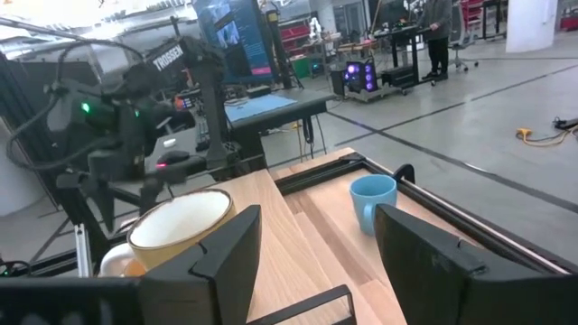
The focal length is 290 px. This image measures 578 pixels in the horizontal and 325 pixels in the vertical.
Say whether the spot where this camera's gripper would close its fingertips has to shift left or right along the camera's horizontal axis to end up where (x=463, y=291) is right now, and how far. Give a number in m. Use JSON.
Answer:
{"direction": "right", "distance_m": 0.025}

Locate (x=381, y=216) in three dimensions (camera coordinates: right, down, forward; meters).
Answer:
(0.031, 0.018, 0.098)

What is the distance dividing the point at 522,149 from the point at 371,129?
60.21 inches

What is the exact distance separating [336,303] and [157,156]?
1.06 meters

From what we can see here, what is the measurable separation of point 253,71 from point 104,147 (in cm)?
72.0

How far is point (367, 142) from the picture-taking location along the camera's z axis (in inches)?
128.88

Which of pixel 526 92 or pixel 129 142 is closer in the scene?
pixel 129 142

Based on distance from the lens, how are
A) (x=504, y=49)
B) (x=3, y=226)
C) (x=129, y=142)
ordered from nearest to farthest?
(x=129, y=142), (x=3, y=226), (x=504, y=49)

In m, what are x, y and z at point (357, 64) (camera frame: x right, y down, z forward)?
(1.089, -1.608, 4.732)

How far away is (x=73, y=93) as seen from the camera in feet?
1.36

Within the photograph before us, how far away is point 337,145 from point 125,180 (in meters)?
3.05

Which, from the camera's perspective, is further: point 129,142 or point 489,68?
point 489,68

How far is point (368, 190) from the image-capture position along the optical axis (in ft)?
1.97

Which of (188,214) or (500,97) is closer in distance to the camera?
(188,214)

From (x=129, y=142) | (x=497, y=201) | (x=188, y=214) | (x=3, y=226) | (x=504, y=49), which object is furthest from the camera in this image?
(x=504, y=49)

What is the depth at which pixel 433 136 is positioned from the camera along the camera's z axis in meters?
3.03

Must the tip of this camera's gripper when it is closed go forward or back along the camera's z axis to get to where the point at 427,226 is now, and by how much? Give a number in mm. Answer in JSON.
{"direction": "back", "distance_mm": 25}

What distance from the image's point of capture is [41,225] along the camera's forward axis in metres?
3.15

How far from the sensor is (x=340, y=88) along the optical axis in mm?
5259

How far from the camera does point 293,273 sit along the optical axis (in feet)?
1.10

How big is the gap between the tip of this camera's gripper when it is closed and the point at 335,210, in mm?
598

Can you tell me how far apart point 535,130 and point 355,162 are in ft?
8.94

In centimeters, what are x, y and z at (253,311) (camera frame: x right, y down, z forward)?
(-3.8, 15.1, 30.0)

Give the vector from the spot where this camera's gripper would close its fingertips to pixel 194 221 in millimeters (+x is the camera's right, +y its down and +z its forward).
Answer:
(-101, 36, 168)

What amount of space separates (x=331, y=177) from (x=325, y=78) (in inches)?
195.32

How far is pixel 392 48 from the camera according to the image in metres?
4.64

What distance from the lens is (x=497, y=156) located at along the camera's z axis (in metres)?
2.40
